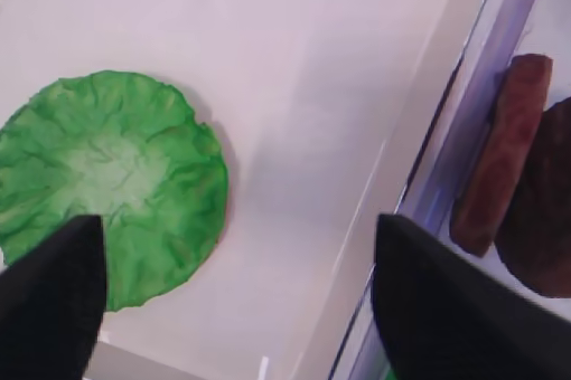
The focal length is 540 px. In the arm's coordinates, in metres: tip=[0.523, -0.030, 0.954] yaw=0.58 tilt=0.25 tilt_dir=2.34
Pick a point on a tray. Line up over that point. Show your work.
Tray: pixel (261, 10)
Going straight down, the gripper lands at: (252, 143)
Error right in the picture ≈ 0.004 m
Error up in the picture ≈ 0.070 m
Picture right, in the arm's axes = (cos(yaw), sin(yaw)) = (cos(0.58), sin(0.58)) = (0.836, 0.548)
Picture up, in the arm's axes = (-sin(yaw), cos(yaw)) = (-0.548, 0.836)
Move = error right × picture right + error up × picture up = 0.004 × (0.836, 0.548) + 0.070 × (-0.548, 0.836) = (-0.035, 0.061) m
New position = tip + move = (0.523, -0.030) + (-0.035, 0.061) = (0.488, 0.031) m
Distance to move = √((-0.035)² + 0.061²) = 0.070 m
Lined up before the move (within 0.02 m)? 0.070 ≥ 0.02, so no
